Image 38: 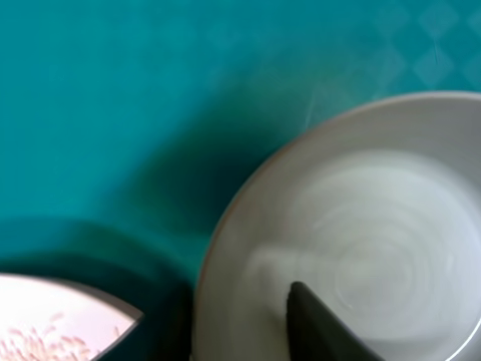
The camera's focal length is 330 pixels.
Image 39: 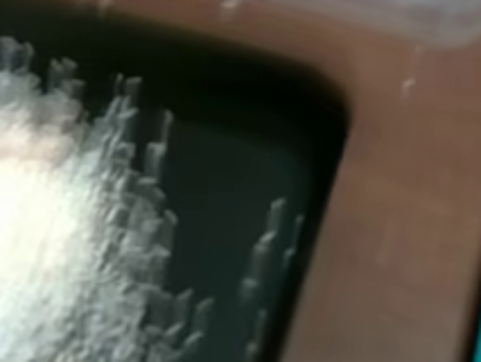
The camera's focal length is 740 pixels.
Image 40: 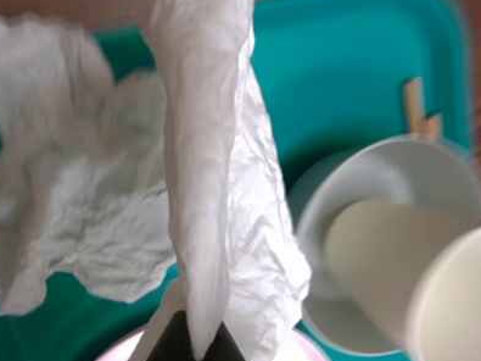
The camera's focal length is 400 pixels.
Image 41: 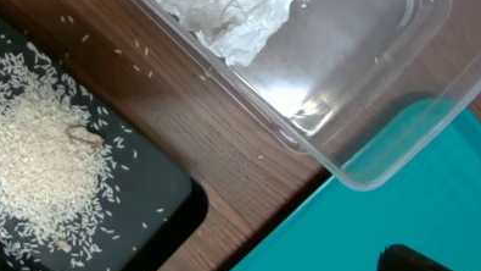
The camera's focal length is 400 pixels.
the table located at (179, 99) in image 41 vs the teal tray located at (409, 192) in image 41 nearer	table
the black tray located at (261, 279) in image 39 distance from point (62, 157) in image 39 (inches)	3.5
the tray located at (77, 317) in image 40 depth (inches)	8.5
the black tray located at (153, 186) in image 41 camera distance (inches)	13.5
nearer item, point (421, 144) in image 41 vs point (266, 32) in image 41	point (421, 144) in image 41
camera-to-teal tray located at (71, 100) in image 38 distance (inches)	5.3
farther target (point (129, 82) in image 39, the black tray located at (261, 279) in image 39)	point (129, 82) in image 39
